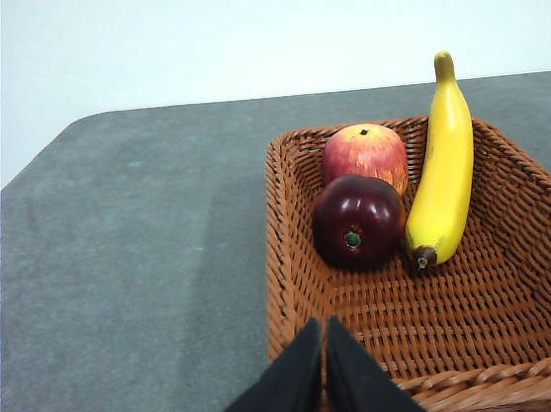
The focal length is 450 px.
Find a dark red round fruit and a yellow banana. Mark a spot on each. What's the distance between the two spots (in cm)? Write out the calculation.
Dark red round fruit: at (359, 217), depth: about 28.8 cm
Yellow banana: at (436, 221), depth: about 29.6 cm
Offset across the image: about 5.1 cm
Depth offset = 29.6 - 28.8 = 0.8 cm
Straight-line distance = sqrt(offset across the image^2 + depth offset^2) = sqrt(5.1^2 + 0.8^2) = 5.2 cm
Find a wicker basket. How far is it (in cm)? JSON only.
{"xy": [515, 326], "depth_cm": 26.8}
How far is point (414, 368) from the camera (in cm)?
24.8
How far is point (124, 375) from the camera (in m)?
0.263
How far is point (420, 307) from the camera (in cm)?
28.5
